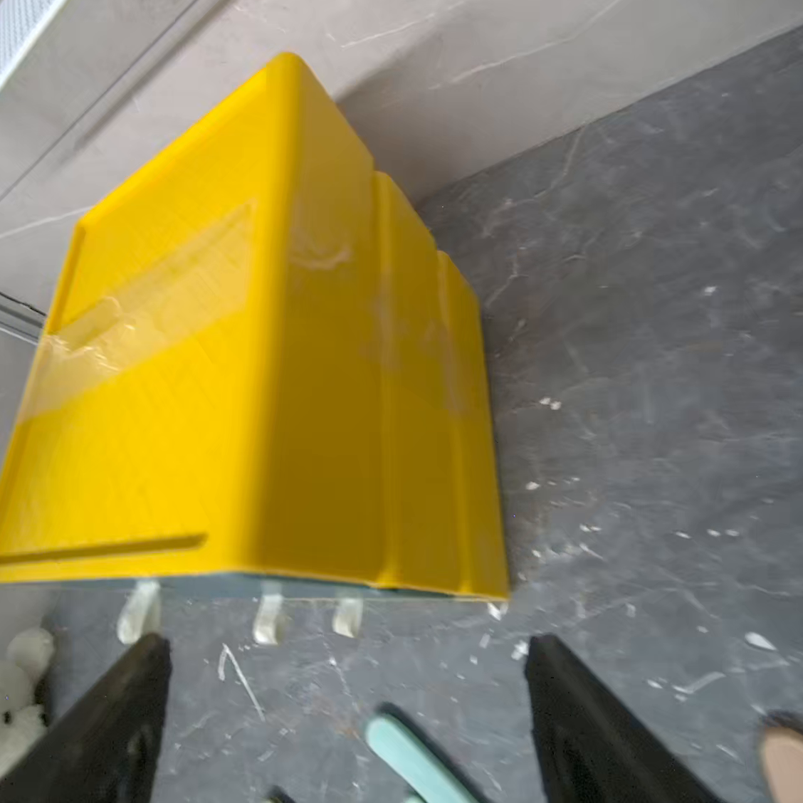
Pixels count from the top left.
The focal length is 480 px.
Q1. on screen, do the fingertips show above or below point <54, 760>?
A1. Above

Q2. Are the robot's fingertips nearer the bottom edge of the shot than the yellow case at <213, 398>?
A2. Yes

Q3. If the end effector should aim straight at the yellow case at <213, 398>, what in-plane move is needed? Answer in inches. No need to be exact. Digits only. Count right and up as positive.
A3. -2, +0

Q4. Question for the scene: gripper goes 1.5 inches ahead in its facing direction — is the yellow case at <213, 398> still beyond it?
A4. Yes

